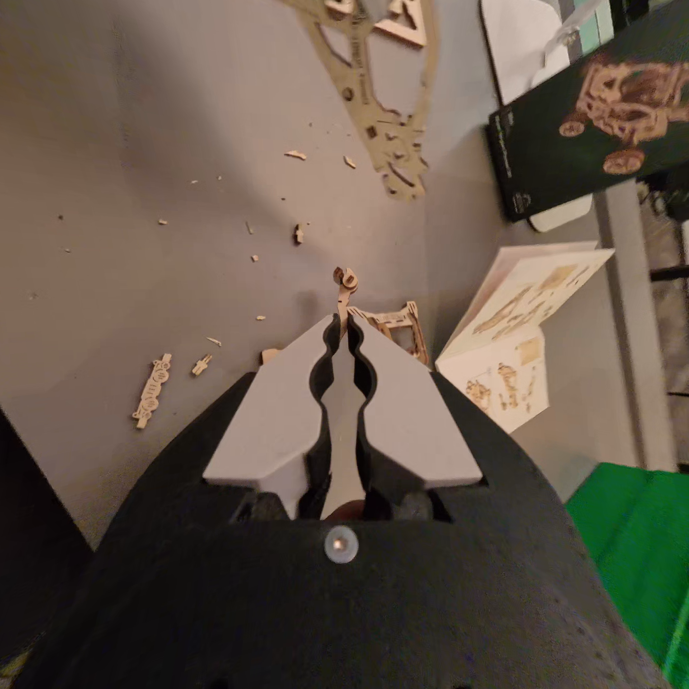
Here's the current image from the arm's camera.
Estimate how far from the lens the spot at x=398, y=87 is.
About 20.8 cm
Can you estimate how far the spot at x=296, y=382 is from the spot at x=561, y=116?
About 29.0 cm
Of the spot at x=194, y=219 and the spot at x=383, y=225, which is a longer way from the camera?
The spot at x=383, y=225
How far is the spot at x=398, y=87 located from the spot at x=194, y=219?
About 18.1 cm
